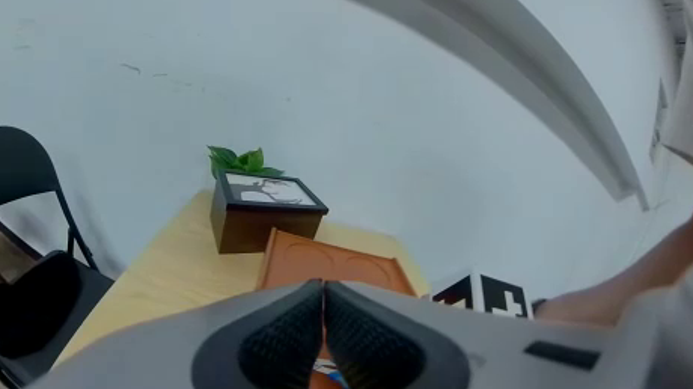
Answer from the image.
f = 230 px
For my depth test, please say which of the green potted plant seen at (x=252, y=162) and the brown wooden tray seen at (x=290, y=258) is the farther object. The green potted plant
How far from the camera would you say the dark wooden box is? 0.380 m
